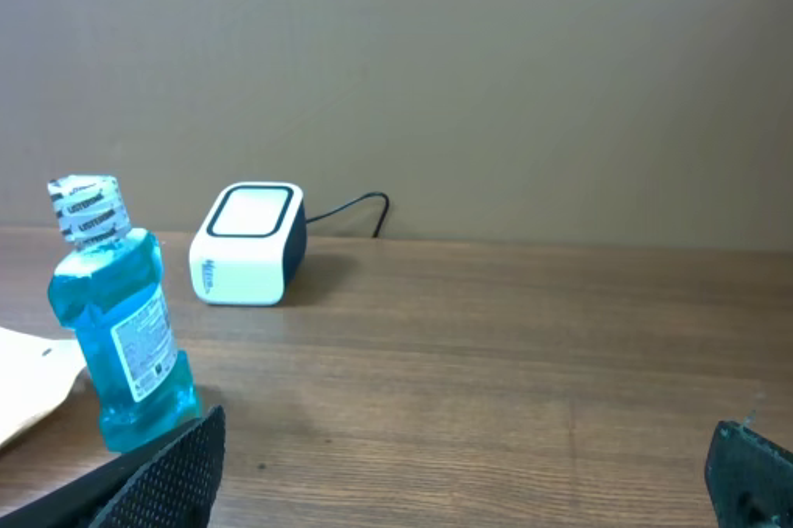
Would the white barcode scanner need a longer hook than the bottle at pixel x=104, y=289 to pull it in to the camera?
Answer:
yes
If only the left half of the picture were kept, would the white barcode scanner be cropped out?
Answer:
no
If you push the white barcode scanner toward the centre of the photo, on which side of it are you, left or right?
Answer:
left
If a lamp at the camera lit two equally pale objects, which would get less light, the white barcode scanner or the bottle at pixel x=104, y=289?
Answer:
the white barcode scanner
